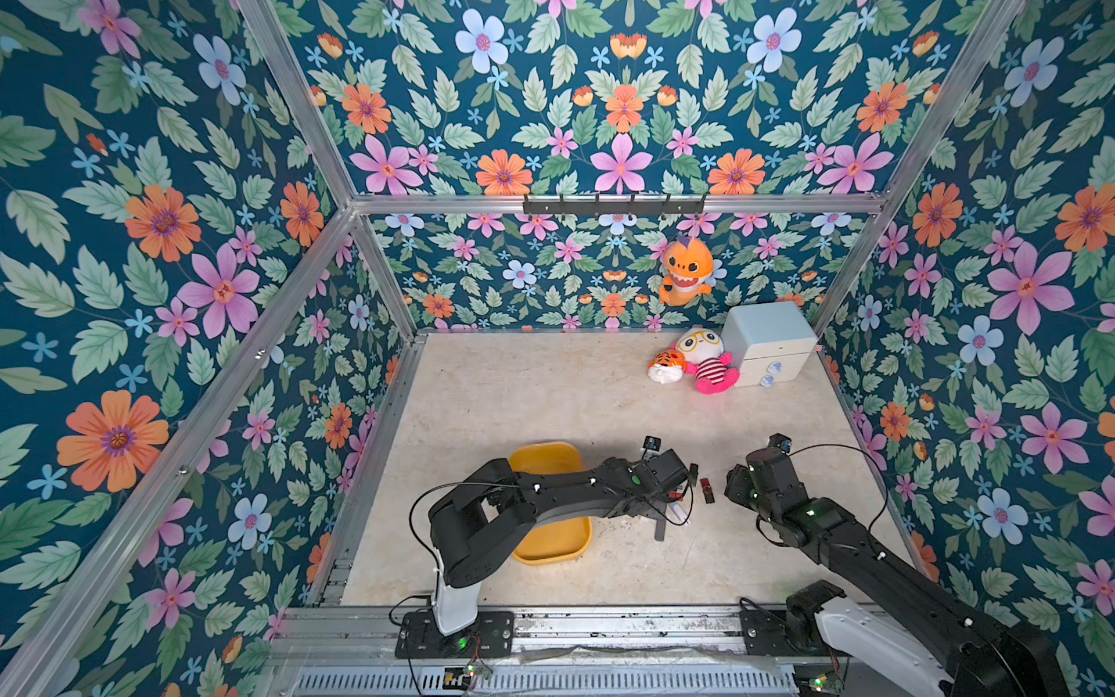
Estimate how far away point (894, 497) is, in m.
0.961
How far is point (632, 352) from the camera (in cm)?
118.5
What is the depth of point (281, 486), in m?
0.789
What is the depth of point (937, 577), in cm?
84.6
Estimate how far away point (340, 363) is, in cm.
96.3
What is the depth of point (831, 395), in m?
1.101
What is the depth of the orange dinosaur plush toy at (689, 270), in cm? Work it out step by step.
Edge pixels: (666, 270), (712, 270)
Real span: about 10.6 cm
Span in pixels = 712 - 666 = 46 px
Focal length: about 430 px
Distance = focal length * real span / span in pixels = 430 * 10.6 / 46 = 99.1 cm
